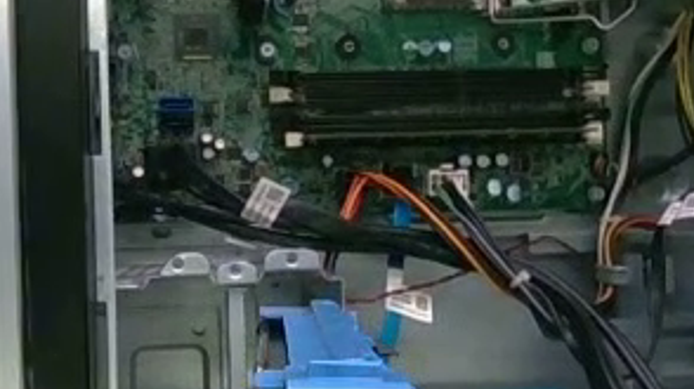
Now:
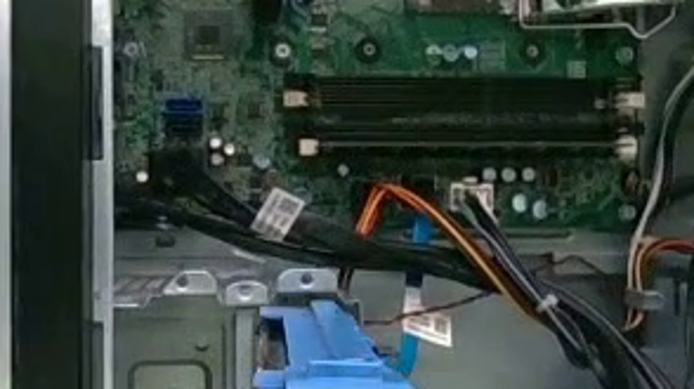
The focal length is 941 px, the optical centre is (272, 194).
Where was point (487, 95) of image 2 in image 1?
[461, 86]
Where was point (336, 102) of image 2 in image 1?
[319, 97]
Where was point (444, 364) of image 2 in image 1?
[425, 338]
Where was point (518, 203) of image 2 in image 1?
[493, 188]
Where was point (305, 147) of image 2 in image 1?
[291, 140]
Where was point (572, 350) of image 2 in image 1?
[544, 322]
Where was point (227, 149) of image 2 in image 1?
[218, 144]
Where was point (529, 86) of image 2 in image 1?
[501, 76]
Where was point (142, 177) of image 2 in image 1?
[139, 172]
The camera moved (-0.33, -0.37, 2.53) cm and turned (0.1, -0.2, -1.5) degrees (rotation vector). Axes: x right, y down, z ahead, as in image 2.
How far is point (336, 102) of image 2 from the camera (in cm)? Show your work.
Same point in image 1: (319, 97)
Lens distortion: small
With the camera's turn undone = (319, 97) rotated by (-0.1, 0.2, 1.5) degrees = (325, 100)
Shift in x = 325 - 336 = -11 px
Pixels from centre = 325 - 272 = 53 px
Depth = (focal length * move right - pixels from centre * move ahead) / shift = (941 * (-0.33) - 53 * 2.53) / (-11) = (-310.53 - 134.09) / (-11) = -444.62 / (-11) = 40.4 cm
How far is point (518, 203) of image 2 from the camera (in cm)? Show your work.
Same point in image 1: (493, 188)
Lens distortion: small
With the camera's turn undone = (493, 188) rotated by (-0.1, 0.2, 1.5) degrees = (497, 195)
Shift in x = 497 - 518 = -21 px
Pixels from centre = 497 - 272 = 225 px
Depth = (focal length * move right - pixels from centre * move ahead) / shift = (941 * (-0.33) - 225 * 2.53) / (-21) = (-310.53 - 569.25) / (-21) = -879.78 / (-21) = 41.9 cm
